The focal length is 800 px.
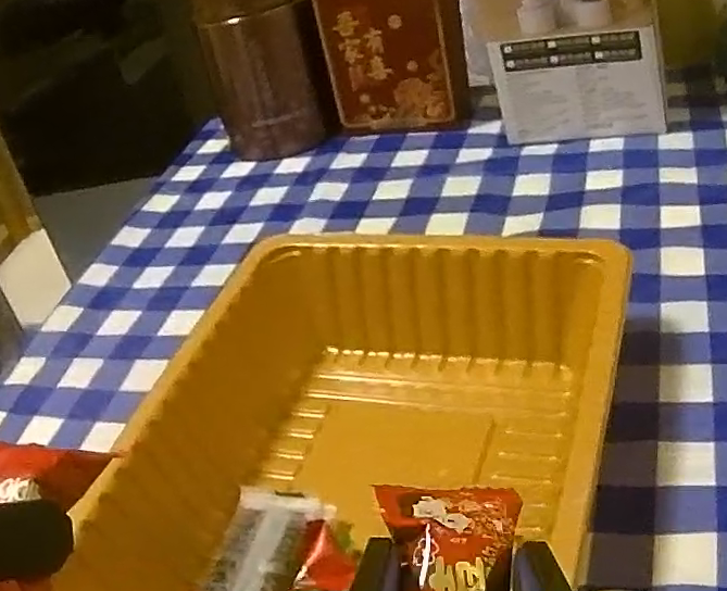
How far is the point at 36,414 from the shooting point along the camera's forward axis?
0.51 metres

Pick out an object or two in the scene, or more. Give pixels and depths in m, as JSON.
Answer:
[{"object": "dark-red pack", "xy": [454, 571], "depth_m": 0.136}, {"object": "silver-black pack", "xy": [264, 533], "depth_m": 0.353}]

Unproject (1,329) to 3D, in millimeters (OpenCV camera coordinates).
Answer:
(-505, 39, 1051)

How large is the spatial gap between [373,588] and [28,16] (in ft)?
3.31

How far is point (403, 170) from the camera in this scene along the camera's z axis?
67.1 cm

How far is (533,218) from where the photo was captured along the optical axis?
56.4cm

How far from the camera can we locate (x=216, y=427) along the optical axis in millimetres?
407

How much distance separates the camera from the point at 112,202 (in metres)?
1.08

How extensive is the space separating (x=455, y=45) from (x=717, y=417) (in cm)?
44.2

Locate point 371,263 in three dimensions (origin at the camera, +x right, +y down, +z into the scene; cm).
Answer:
(0.4, -1.8, 45.9)

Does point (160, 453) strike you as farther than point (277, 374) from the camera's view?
No

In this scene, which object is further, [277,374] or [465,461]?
[277,374]

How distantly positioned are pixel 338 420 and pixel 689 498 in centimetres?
19.2

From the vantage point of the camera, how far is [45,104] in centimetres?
100.9

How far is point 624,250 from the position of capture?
1.322ft

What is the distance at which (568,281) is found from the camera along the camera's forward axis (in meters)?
0.42

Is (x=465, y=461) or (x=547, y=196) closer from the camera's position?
(x=465, y=461)
